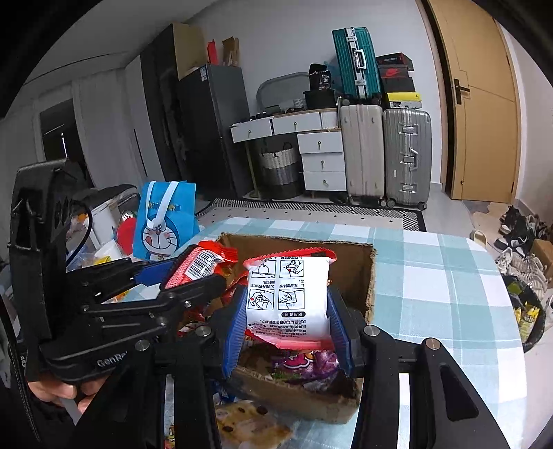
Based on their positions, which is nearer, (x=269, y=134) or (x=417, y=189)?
(x=417, y=189)

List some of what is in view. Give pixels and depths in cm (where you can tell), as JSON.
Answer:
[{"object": "box", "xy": [370, 276]}, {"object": "red snack packet", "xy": [200, 263], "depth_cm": 15.9}, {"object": "white snack packet", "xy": [289, 294], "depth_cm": 10.7}]

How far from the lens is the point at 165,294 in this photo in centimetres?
11.5

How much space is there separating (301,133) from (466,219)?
143.1 cm

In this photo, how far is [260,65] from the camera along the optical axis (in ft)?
5.296

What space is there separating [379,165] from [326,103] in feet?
2.003

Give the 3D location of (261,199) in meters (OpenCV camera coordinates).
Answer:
(-0.242, -0.381, 1.986)

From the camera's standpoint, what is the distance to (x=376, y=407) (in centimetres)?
4.0

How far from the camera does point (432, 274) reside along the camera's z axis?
0.277 m

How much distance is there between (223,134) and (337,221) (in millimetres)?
1303

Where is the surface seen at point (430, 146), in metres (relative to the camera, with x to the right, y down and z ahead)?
(0.968, -0.624, 1.086)

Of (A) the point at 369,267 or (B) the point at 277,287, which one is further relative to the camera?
(A) the point at 369,267

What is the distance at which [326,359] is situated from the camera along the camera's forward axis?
0.152 metres

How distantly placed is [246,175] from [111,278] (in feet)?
6.769

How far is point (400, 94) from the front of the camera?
42.50 inches

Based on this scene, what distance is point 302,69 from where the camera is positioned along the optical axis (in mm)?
1506

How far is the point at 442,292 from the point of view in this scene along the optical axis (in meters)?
0.243

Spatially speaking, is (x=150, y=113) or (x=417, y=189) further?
(x=150, y=113)
